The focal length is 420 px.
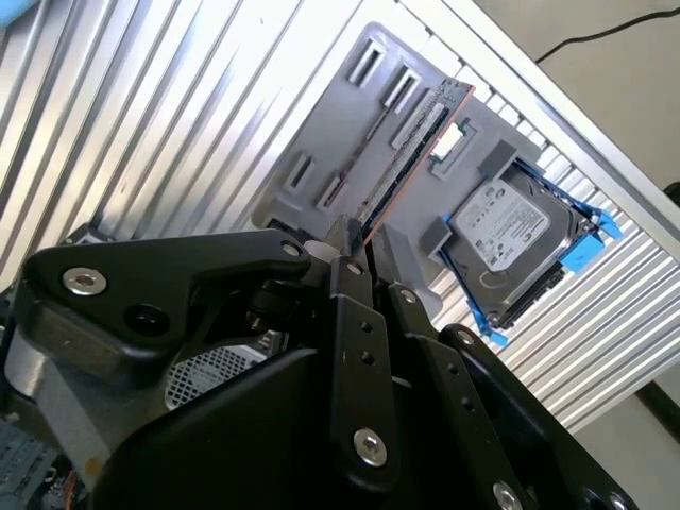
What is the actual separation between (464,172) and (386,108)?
10.0 centimetres

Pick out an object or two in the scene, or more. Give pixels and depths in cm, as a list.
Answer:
- ram (415,139): 14.1 cm

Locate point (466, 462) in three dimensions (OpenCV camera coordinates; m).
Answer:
(0.021, 0.034, 0.067)

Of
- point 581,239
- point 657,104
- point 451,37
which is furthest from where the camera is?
point 657,104

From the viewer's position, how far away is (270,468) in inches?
2.37

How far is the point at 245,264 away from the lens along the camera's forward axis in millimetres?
93

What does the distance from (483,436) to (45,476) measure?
67.8 centimetres

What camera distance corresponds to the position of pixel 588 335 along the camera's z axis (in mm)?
523

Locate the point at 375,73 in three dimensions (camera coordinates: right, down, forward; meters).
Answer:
(0.032, -0.156, 0.362)

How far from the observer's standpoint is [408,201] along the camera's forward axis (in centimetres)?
41.9

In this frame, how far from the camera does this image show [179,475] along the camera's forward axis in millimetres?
53

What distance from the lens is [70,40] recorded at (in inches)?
13.53

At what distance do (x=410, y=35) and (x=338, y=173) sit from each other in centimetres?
13.3

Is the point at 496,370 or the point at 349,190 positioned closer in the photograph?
the point at 496,370

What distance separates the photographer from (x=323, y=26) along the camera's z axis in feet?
1.142

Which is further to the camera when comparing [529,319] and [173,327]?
[529,319]

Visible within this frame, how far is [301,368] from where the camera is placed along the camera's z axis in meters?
0.082

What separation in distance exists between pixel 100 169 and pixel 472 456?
1.393 ft
